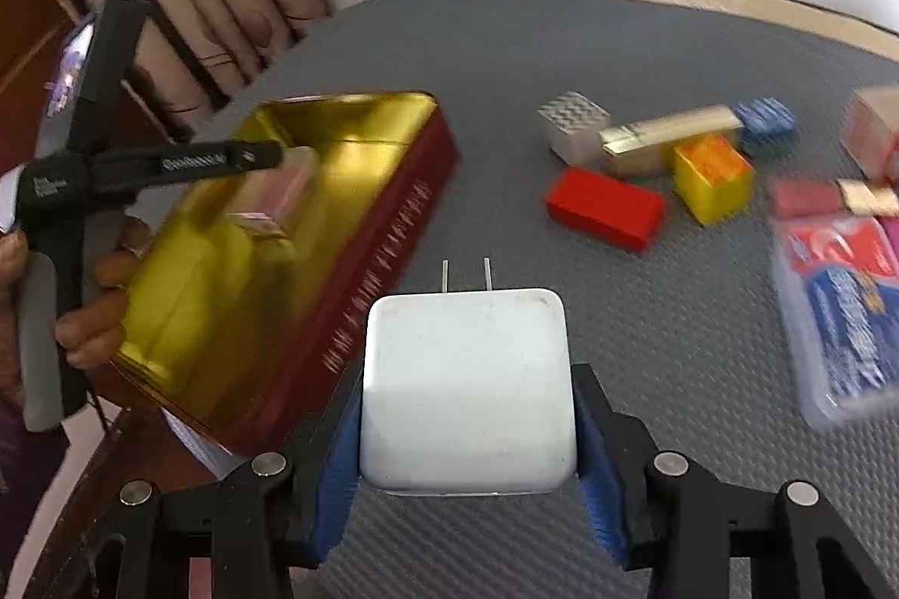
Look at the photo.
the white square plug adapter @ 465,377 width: 4.4 cm
